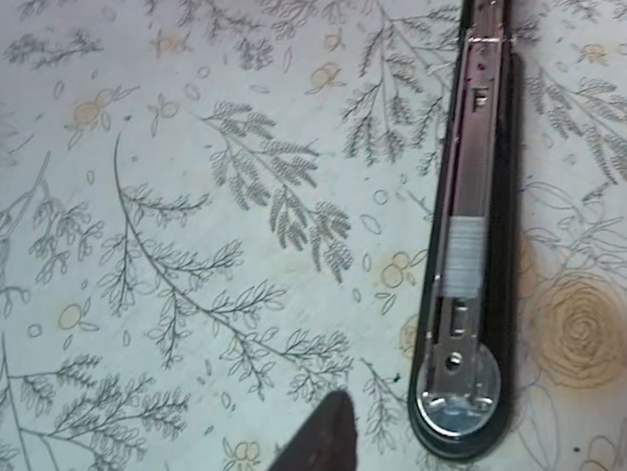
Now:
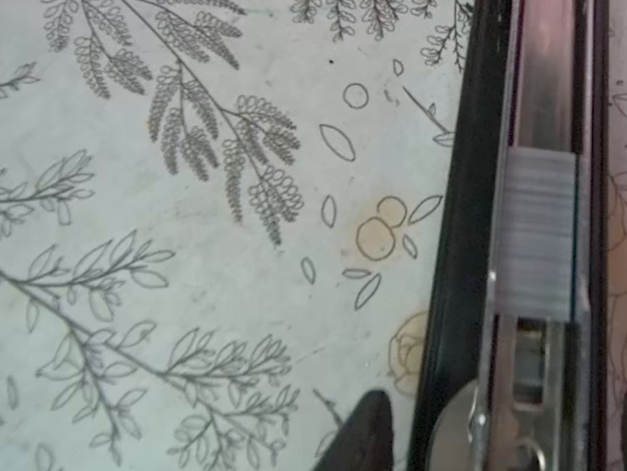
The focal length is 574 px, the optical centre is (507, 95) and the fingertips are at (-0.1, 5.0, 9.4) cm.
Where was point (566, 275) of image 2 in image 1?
[476, 276]
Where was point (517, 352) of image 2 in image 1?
[452, 316]
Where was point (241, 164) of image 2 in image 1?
[319, 240]
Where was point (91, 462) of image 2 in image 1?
[249, 400]
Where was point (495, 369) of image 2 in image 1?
[439, 323]
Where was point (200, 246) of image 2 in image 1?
[299, 286]
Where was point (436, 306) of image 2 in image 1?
[423, 309]
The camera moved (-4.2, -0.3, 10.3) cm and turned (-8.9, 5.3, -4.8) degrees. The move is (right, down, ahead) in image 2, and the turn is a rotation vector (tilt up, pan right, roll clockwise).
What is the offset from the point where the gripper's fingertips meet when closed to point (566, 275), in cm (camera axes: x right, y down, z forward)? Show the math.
In image 1: (476, 276)
Lens distortion: small
Corrected for the turn = (476, 276) rotated by (8.9, -5.3, 4.8) degrees = (413, 178)
Shift in x = 413 - 566 = -153 px
Pixels from centre = 413 - 507 = -94 px
Depth = (focal length · move right - pixels from centre · move ahead) / shift = (574 · (-4.2) - (-94) · 10.3) / (-153) = (-2410.8 - (-968.2)) / (-153) = -1442.6 / (-153) = 9.4 cm
Right of the camera ≈ 1.0 cm
Down from the camera ≈ 2.8 cm
From the fingertips = (right, down, depth) - fingertips = (1.0, 2.8, 9.4) - (-0.1, 5.0, 9.4) = (1.1, -2.2, 0.0) cm
Would the fingertips close on that exact spot? no
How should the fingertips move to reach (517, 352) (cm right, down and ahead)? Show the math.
In image 1: (452, 316)
Lens distortion: small, but non-square pixels can throw off triangulation
Estimated depth ≈ 8.8 cm
Right of the camera ≈ 0.2 cm
Down from the camera ≈ 3.7 cm
From the fingertips = (right, down, depth) - fingertips = (0.2, 3.7, 8.8) - (-0.1, 5.0, 9.4) = (0.3, -1.3, -0.6) cm
Would the fingertips close on that exact spot? maybe
